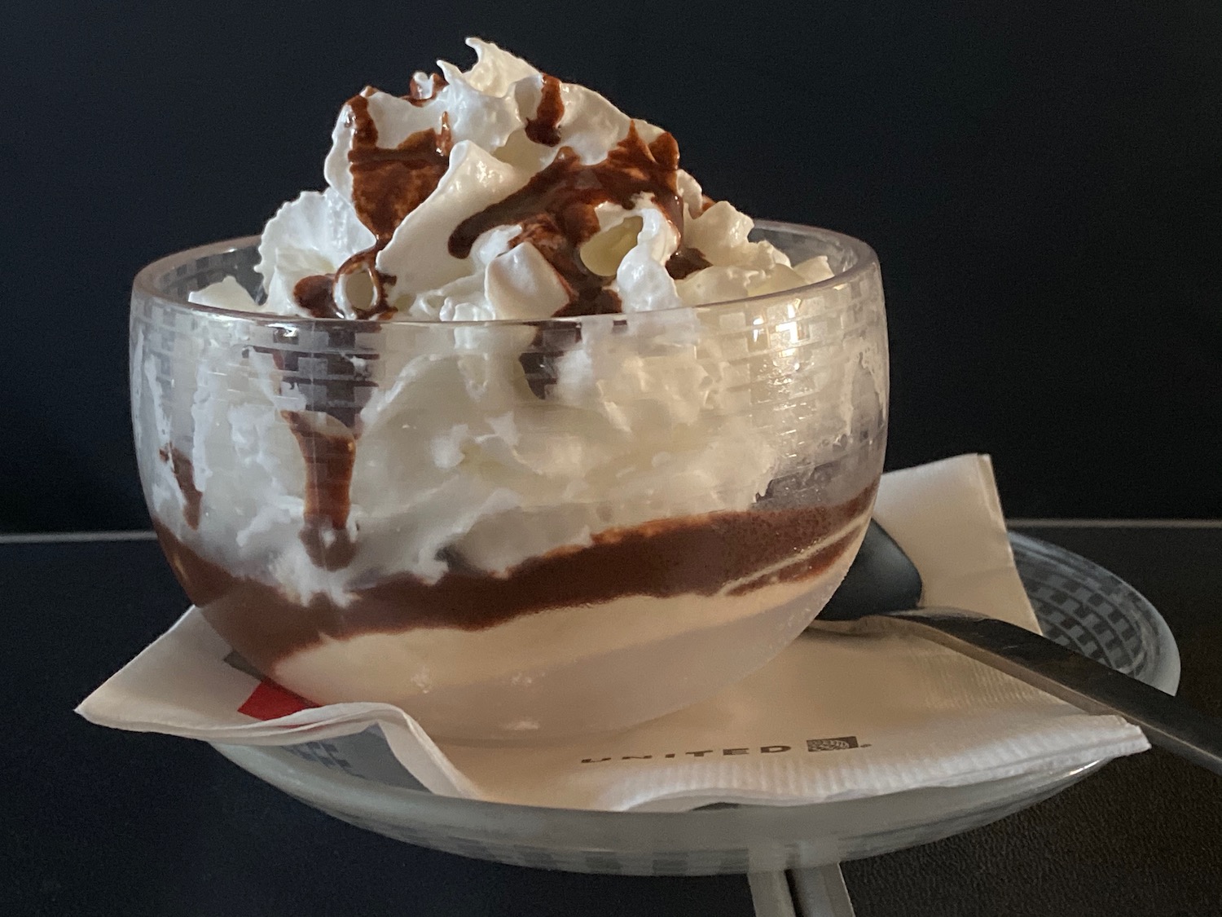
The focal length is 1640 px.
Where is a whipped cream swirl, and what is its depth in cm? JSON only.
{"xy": [481, 406], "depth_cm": 21.5}
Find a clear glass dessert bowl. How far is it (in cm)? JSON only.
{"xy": [510, 491], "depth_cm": 21.7}
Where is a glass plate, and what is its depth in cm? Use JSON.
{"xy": [730, 828], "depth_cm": 21.6}
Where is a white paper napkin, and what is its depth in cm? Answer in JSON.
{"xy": [730, 734], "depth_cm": 24.8}
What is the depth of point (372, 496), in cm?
21.9
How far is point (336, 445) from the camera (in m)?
0.219
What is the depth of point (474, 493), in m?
0.217
